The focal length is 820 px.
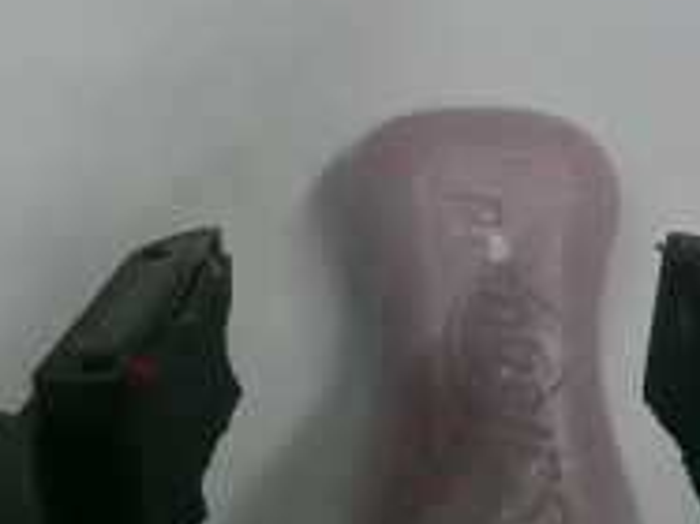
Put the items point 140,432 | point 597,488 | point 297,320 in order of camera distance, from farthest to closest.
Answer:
point 297,320
point 597,488
point 140,432

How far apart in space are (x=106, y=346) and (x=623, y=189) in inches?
4.99

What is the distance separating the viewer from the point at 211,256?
0.340 feet

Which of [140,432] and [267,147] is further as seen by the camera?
[267,147]

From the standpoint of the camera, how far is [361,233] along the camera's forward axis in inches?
5.80

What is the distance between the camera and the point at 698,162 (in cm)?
17.4

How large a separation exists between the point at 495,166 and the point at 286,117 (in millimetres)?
53

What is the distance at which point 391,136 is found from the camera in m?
0.147

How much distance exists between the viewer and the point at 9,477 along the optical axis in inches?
2.60

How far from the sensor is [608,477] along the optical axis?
0.131 meters

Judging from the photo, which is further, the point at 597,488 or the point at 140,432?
the point at 597,488

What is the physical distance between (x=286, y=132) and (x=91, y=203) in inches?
1.69

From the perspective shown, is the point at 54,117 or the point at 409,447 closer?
the point at 409,447

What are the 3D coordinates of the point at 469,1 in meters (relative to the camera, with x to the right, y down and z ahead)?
(0.027, -0.058, 0.181)

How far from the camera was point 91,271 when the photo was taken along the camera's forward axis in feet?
0.544

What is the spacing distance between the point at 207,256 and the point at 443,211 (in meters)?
0.050

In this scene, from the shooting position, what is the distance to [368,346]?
0.164m

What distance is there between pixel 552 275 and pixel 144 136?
90 mm

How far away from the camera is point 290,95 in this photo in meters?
0.175

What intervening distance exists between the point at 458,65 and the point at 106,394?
0.414 feet

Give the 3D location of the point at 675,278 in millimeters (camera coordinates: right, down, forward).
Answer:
(40, 2, 98)

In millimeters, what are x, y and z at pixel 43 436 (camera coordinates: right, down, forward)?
(-28, 16, 74)

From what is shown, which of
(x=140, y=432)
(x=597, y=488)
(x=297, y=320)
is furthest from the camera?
(x=297, y=320)
